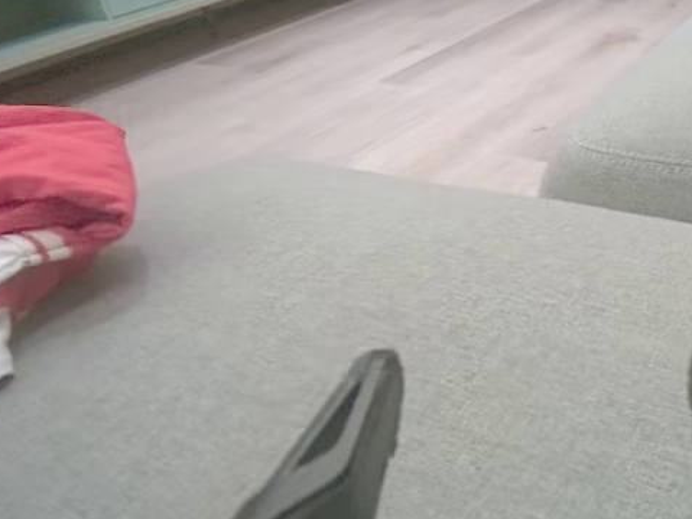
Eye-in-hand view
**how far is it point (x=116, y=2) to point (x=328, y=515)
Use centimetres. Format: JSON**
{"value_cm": 240.2}

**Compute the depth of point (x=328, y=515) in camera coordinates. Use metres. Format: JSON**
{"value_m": 0.082}

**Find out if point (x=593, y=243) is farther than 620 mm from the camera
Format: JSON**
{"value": false}

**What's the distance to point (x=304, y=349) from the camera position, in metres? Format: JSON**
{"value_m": 0.314}

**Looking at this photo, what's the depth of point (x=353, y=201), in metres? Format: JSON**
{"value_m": 0.467}

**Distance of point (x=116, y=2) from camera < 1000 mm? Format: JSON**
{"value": false}

